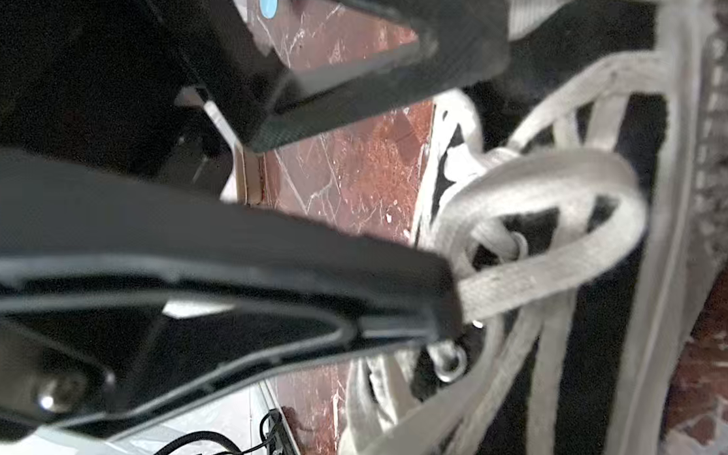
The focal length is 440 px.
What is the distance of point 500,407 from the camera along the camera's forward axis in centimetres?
9.4

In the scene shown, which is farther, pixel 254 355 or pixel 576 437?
pixel 576 437

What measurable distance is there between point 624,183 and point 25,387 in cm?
10.4

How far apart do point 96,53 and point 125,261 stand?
0.211ft

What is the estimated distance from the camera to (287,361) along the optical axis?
0.07m

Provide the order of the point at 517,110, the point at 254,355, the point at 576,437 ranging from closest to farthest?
the point at 254,355
the point at 576,437
the point at 517,110

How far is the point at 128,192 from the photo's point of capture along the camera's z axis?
4.9 centimetres

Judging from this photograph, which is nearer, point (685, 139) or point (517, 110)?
point (685, 139)

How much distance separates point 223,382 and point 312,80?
2.65 inches

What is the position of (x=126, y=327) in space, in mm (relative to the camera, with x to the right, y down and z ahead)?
(-42, 17, 84)

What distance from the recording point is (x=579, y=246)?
0.08 metres

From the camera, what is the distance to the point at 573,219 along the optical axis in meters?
0.09

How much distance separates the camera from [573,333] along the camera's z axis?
88 millimetres

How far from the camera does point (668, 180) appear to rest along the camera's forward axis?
8.0cm

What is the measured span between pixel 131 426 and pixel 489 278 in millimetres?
73

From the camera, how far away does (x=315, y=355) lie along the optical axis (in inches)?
2.66

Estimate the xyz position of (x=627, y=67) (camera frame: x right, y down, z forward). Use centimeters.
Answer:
(5.1, -2.9, 8.0)

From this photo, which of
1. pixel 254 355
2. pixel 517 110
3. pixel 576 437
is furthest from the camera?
pixel 517 110

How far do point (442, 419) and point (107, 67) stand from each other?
0.313ft

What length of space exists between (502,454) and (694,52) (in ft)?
0.28

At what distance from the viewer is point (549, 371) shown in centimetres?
9.0

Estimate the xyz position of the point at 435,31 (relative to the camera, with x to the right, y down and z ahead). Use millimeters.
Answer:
(13, -33, 79)

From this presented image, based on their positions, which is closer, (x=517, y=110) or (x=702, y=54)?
(x=702, y=54)
